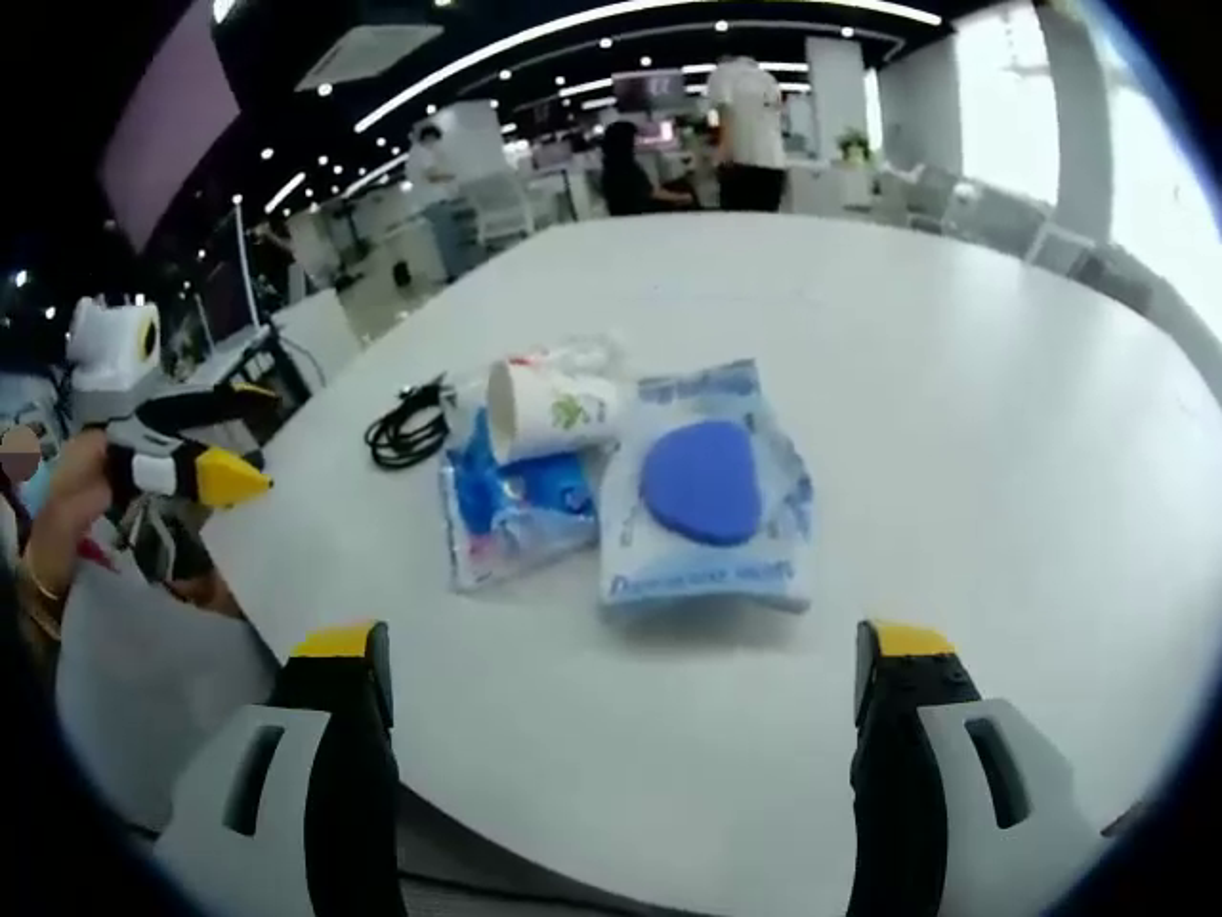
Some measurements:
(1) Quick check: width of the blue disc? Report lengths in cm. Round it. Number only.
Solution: 7
